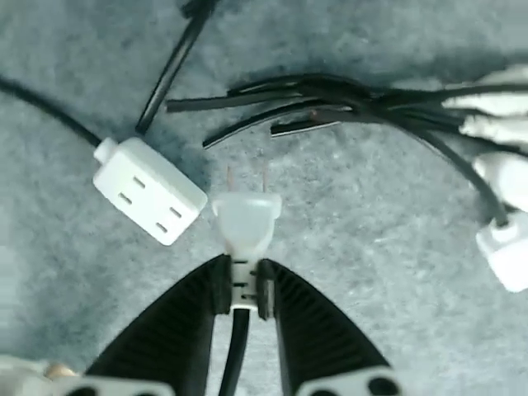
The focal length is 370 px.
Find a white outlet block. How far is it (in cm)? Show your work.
Pixel: (148, 198)
Endpoints: (97, 148), (191, 223)
Size in pixels = √((191 − 97)² + (223 − 148)²) = 120 px
Actual size ≈ 5.7 cm
Distance = focal length × actual size / size in pixels = 370 × 5.7 / 120 = 17.6 cm
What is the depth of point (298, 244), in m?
0.210
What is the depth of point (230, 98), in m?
0.169
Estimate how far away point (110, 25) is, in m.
0.165
